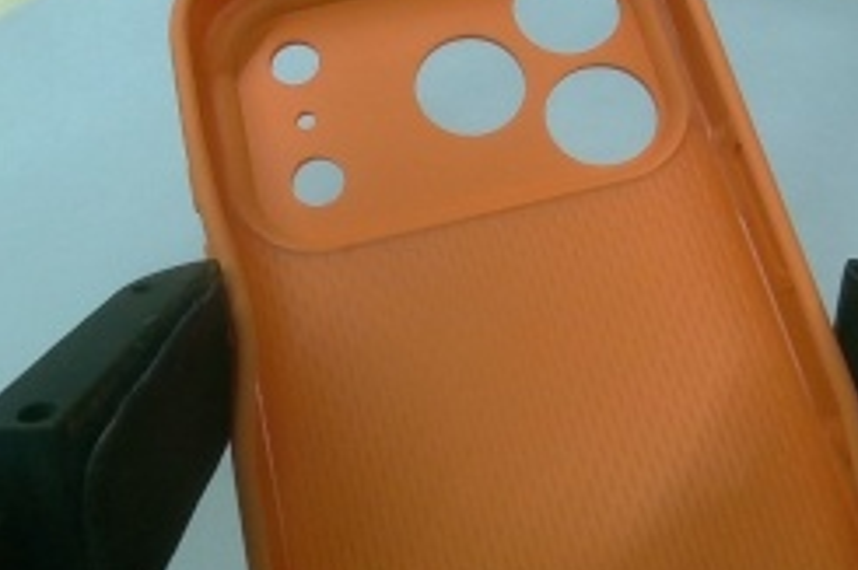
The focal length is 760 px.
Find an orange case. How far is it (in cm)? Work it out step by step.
Location: (555, 456)
Endpoints: (242, 349), (803, 266)
Span in pixels = √((803 − 242)² + (349 − 266)²) = 567 px
True span ≈ 6.6 cm
Depth = focal length × true span / span in pixels = 760 × 6.6 / 567 = 8.8 cm
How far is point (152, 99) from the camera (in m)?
0.278
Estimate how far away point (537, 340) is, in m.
0.093
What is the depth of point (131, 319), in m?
0.077
